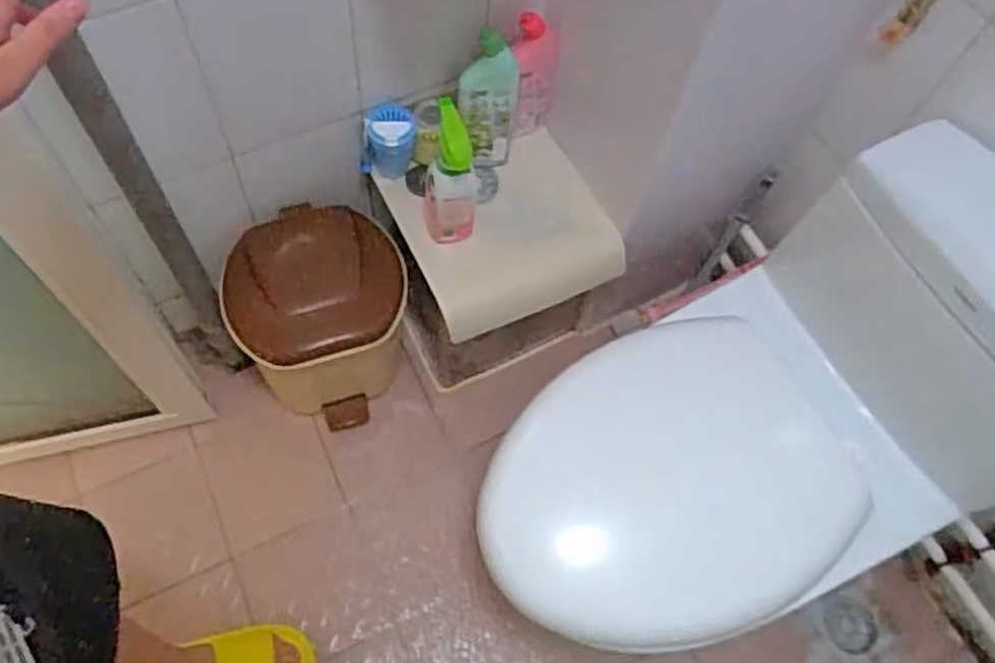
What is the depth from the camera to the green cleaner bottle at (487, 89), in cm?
119.5
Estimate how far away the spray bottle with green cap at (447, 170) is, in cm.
113.0
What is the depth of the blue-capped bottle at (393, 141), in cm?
122.2
